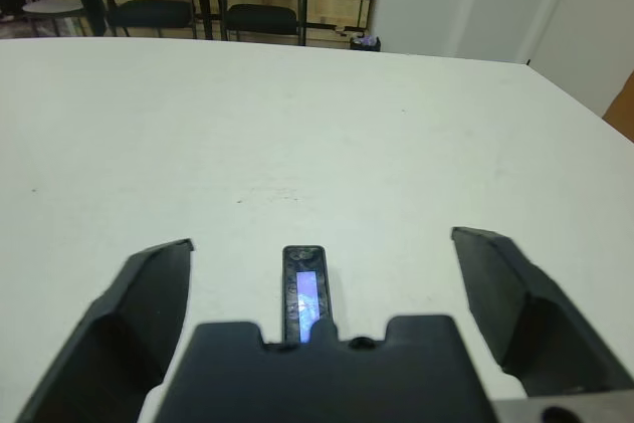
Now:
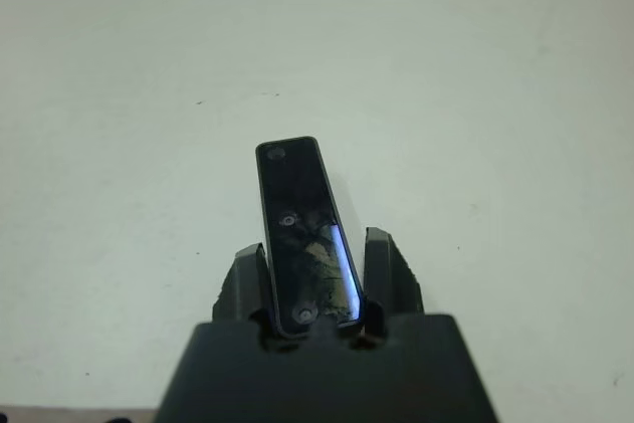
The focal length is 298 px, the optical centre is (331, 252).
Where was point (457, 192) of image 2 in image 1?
[419, 286]
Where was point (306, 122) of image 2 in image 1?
[316, 222]
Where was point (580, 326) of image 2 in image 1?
[493, 391]
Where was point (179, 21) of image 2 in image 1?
[224, 126]
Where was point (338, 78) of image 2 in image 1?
[341, 187]
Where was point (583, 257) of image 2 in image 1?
hidden
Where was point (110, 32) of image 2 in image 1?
[169, 129]
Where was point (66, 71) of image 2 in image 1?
[136, 161]
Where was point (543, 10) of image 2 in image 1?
[503, 134]
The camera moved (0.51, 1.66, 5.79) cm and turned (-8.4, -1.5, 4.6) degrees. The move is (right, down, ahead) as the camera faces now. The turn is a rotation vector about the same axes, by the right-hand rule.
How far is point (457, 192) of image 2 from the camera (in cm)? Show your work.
Match in image 1: (419, 286)
Lens distortion: small
Corrected for the turn = (419, 286) rotated by (8.4, 1.5, -4.6) degrees = (428, 235)
Shift in y = 235 - 192 = 43 px
Pixels from centre = 235 - 252 = -17 px
Depth = (focal length * move down - pixels from centre * move ahead) / shift = (298 * 1.66 - (-17) * 5.79) / 43 = (494.68 - (-98.43)) / 43 = 593.11 / 43 = 13.8 cm
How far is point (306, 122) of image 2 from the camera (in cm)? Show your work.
Match in image 1: (316, 222)
Lens distortion: small
Corrected for the turn = (316, 222) rotated by (8.4, 1.5, -4.6) degrees = (319, 178)
Shift in y = 178 - 122 = 56 px
Pixels from centre = 178 - 252 = -74 px
Depth = (focal length * move down - pixels from centre * move ahead) / shift = (298 * 1.66 - (-74) * 5.79) / 56 = (494.68 - (-428.46)) / 56 = 923.14 / 56 = 16.5 cm
